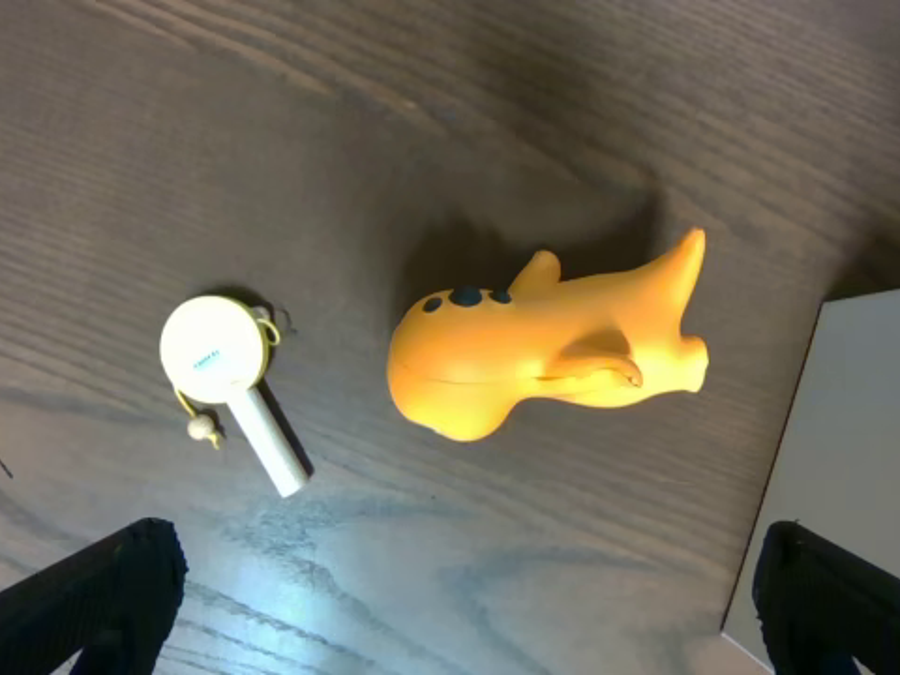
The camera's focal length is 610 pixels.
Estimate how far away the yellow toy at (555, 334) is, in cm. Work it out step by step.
Physical span ~ 13.0 cm
Edges: (388, 372), (684, 306)
Span in pixels = sqrt((684 - 388)**2 + (372 - 306)**2) = 303 px
Depth = focal length * physical span / span in pixels = 610 * 13.0 / 303 = 26.2 cm
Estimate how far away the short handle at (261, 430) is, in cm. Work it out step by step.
Physical span ~ 5.2 cm
Edges: (241, 394), (296, 490)
Span in pixels = sqrt((296 - 241)**2 + (490 - 394)**2) = 111 px
Depth = focal length * physical span / span in pixels = 610 * 5.2 / 111 = 28.6 cm
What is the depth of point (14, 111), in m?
0.29
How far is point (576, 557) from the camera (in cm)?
31.0
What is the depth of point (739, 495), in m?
0.32
